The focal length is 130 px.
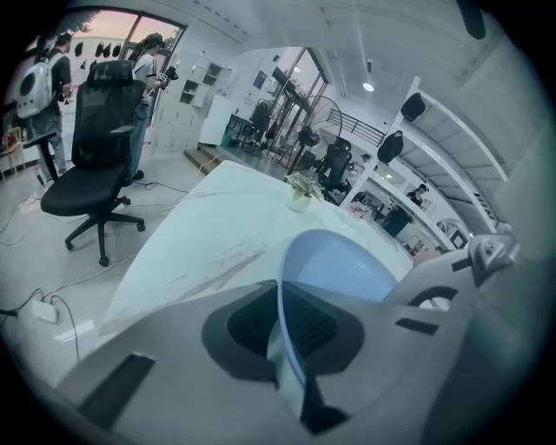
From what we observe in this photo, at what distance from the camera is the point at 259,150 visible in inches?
142.04

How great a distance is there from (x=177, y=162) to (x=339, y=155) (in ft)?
8.76

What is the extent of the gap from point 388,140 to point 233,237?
1134mm

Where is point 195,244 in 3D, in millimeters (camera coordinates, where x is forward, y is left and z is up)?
(123, 86, -26)

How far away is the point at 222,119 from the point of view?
2283 mm

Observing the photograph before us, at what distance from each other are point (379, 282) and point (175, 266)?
0.28 meters

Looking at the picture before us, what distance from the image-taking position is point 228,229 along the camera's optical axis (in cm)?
16.4

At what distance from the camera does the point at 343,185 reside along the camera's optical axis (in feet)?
6.92

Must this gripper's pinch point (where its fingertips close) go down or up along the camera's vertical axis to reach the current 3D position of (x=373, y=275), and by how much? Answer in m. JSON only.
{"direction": "down", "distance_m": 0.042}

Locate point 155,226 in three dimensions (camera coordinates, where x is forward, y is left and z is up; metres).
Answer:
(0.914, 1.071, -0.062)

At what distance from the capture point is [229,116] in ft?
7.75

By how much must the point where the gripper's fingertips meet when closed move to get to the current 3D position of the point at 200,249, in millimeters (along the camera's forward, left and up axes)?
(12, 87, 22)

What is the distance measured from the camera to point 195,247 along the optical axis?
0.12 metres

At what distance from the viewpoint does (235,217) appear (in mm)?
189

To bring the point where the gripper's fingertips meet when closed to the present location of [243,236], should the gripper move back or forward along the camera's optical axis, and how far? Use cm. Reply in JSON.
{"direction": "forward", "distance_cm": 5.6}

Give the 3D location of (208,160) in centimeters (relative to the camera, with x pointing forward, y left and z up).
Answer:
(200.8, 119.8, 102.5)

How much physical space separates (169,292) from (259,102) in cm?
434.6

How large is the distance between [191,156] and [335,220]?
248.9cm

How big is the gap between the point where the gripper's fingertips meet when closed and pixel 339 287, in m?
0.10

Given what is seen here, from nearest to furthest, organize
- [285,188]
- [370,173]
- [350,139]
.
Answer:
[285,188]
[370,173]
[350,139]

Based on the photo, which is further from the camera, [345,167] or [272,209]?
[345,167]

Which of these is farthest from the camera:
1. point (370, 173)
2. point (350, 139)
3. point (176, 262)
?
point (350, 139)

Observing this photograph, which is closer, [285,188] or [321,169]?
[285,188]

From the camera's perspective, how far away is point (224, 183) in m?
0.25

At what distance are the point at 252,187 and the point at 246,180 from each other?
0.03 metres

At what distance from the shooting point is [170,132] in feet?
5.42
